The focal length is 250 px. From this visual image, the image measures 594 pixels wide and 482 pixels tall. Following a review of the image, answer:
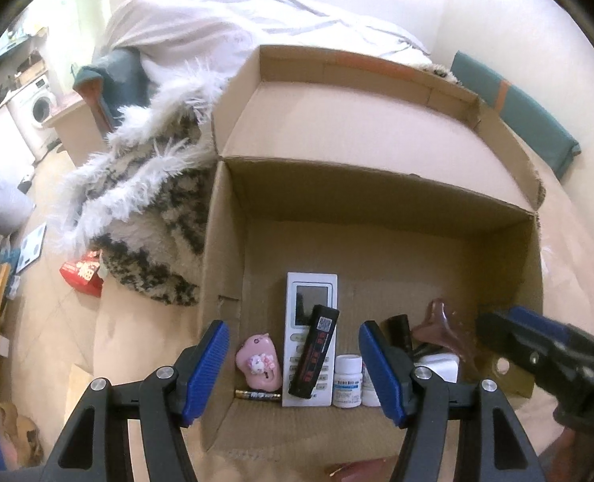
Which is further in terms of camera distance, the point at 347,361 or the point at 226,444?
the point at 347,361

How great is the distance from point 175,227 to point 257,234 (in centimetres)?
7.8

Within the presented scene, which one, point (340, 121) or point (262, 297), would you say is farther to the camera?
point (262, 297)

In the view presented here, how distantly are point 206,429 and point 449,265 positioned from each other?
10.82 inches

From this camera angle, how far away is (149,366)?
0.190 meters

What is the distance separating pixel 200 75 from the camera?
0.586ft

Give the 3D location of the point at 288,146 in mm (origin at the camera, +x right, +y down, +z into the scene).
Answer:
(-5, -61, 150)

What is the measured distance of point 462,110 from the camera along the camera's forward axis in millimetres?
240

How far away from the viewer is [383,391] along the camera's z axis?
7.3 cm

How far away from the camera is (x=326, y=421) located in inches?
6.03

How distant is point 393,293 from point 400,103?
212 millimetres

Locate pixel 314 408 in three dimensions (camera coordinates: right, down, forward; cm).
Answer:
(1.6, 14.6, 17.7)

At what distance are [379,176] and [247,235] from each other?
136mm

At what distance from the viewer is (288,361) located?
0.187m

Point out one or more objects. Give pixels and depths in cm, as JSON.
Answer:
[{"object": "pink toy", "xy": [259, 364], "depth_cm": 18.4}, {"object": "battery", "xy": [253, 395], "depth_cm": 18.6}, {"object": "white remote", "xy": [308, 303], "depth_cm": 20.2}, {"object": "black bar", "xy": [314, 352], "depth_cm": 17.9}, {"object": "black tube", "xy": [400, 330], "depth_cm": 20.2}]

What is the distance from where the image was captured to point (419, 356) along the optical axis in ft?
0.677

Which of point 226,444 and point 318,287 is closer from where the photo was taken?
point 226,444

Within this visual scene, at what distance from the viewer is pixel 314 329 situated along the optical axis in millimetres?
185
